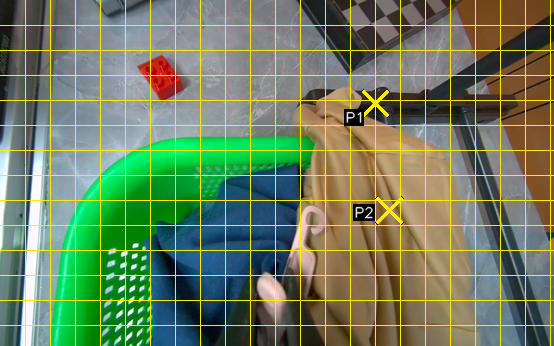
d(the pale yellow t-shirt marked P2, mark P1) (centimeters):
17.9
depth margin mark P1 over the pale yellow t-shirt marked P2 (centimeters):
13.0
